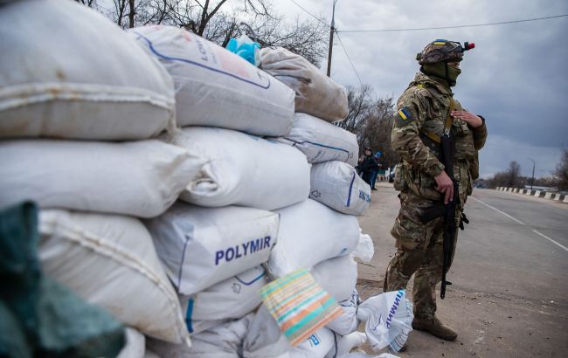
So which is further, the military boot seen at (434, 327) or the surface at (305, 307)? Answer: The military boot seen at (434, 327).
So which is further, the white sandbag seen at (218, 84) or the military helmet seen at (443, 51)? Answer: The military helmet.
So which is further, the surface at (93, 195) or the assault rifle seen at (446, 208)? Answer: The assault rifle seen at (446, 208).
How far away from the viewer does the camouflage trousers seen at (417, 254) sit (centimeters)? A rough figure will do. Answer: 260 cm.
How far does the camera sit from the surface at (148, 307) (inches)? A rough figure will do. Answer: 50 in.
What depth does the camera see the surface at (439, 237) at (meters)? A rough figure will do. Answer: 2.69 m.
